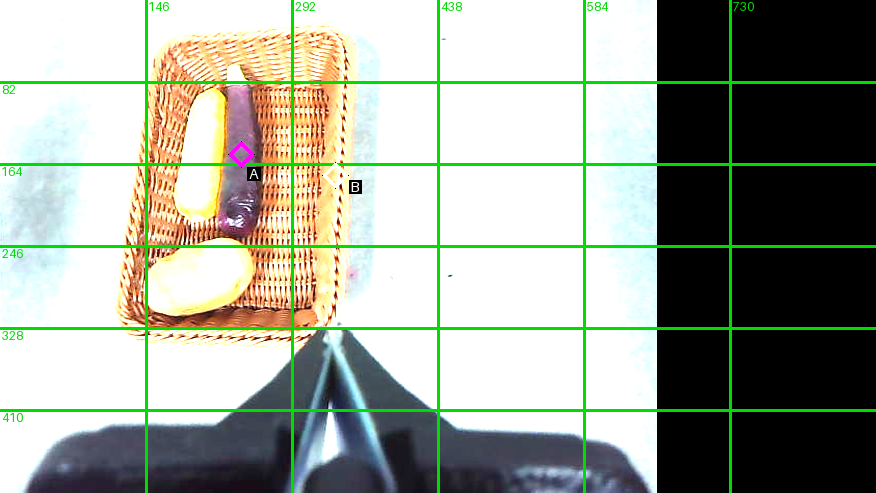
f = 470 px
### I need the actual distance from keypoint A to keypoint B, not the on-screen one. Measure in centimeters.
9.2 centimetres.

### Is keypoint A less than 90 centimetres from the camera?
Yep.

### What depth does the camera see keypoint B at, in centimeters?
40.1 centimetres.

